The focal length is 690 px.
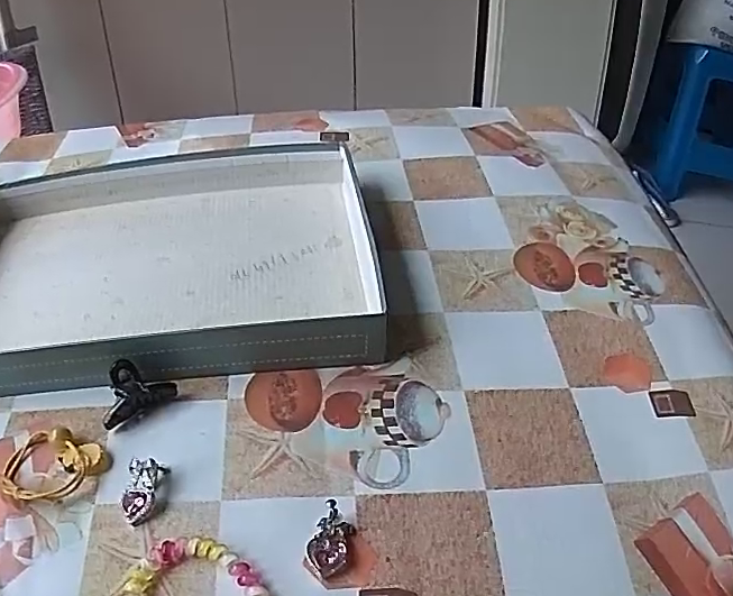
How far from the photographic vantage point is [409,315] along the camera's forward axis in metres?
0.421

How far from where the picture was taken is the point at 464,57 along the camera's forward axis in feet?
5.273

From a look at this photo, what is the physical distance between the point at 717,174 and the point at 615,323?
4.977 feet

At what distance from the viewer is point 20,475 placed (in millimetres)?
319

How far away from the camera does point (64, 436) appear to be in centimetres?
32.9

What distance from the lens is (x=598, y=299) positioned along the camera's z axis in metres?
0.438

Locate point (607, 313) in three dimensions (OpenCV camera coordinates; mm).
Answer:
(154, 5, 426)

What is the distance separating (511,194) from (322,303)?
0.198 meters

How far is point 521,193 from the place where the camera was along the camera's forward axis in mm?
533

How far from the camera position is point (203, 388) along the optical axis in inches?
14.56

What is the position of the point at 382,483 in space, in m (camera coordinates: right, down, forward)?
(0.008, 0.088, 0.324)

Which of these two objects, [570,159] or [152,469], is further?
[570,159]

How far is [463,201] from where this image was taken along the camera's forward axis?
0.527m

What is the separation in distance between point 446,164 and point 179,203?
0.218 meters

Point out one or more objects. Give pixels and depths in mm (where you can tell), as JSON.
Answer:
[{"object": "yellow hair tie", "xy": [45, 467]}, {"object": "shallow grey-green tray", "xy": [144, 363], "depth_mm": 361}]

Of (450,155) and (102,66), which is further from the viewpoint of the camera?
(102,66)

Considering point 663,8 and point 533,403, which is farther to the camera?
point 663,8

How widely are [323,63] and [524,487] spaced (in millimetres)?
1452
